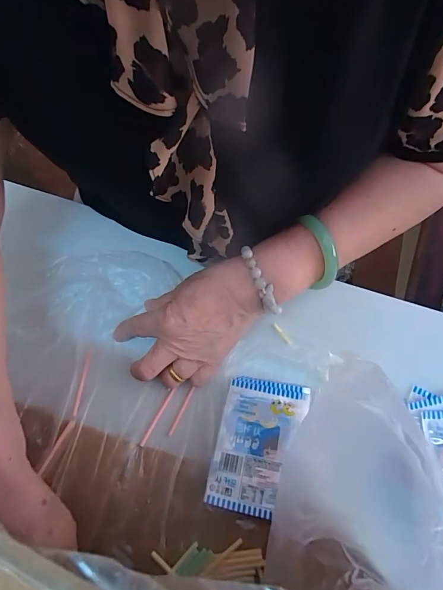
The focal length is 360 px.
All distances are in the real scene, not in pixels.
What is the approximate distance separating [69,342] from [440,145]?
0.372m

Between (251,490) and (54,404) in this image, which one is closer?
(251,490)

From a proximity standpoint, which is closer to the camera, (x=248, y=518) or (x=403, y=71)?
(x=403, y=71)

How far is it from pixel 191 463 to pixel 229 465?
0.115ft

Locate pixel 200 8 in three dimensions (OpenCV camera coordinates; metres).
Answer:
(-0.011, -0.147, 0.180)

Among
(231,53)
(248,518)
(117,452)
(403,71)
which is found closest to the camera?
(231,53)

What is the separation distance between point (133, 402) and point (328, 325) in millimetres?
209

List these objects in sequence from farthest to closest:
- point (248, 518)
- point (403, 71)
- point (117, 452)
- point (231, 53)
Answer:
point (117, 452)
point (248, 518)
point (403, 71)
point (231, 53)

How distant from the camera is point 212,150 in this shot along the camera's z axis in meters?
0.248

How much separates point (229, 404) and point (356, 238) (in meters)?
0.192

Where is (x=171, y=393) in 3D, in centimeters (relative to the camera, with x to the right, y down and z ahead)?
(-4.8, 9.6, 35.0)

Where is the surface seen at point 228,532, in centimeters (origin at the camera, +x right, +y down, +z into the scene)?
(0.6, 19.1, 29.2)

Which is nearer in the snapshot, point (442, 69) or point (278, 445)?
point (442, 69)

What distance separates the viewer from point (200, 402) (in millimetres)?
343

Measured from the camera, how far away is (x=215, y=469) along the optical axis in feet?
1.009

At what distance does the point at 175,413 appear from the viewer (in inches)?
13.55

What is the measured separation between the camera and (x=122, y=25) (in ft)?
0.589

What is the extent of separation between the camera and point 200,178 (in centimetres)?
26.6

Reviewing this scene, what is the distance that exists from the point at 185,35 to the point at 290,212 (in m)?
0.177

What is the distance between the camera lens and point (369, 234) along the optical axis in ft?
1.056

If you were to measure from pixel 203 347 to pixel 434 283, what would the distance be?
314 mm

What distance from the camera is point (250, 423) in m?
0.326

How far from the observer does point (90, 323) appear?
367 mm
